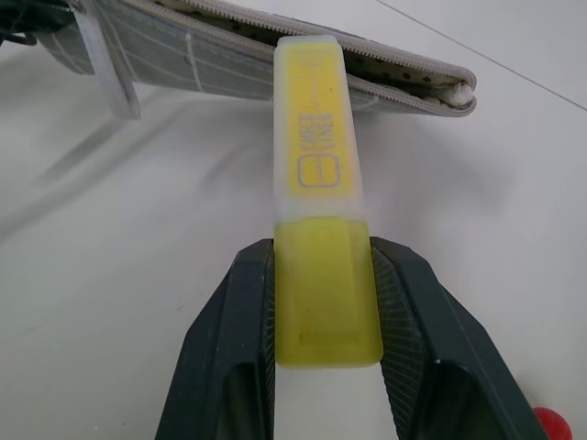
### The spot at (318, 64) is how far from the camera? Use millimeters.
124mm

### In terms of depth, which comes first from the camera: the spot at (388, 89) or the highlighter near (319, 228)?
the highlighter near (319, 228)

### Check which of the spot at (408, 339) and the spot at (269, 16) is farther from the camera.
the spot at (269, 16)

### distance the spot at (269, 16) and the spot at (31, 222)
Use millimeters.
182mm

### The spot at (31, 222) nearer to the lens than the spot at (493, 64)? (Y/N)
Y

### Could you estimate how far the spot at (63, 162) is from the camera? Use millimeters.
233mm

### Any idea how far the highlighter near (319, 228) is from the spot at (388, 89)? Use millimeters.
95mm

